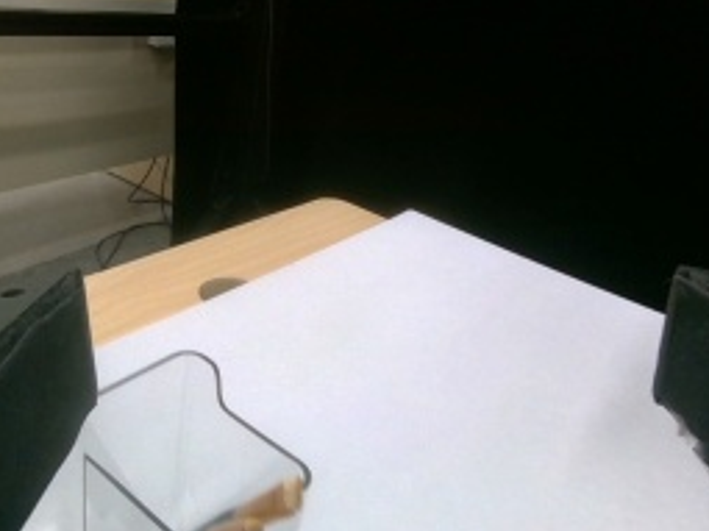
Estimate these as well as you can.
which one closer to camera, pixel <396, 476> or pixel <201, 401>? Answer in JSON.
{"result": "pixel <201, 401>"}
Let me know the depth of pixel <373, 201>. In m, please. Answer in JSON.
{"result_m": 1.468}
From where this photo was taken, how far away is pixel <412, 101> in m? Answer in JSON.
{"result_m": 1.339}
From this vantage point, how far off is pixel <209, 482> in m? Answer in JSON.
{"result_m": 0.211}
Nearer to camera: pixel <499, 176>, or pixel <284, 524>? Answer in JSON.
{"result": "pixel <284, 524>"}
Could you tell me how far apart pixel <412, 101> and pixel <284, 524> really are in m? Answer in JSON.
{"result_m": 1.246}
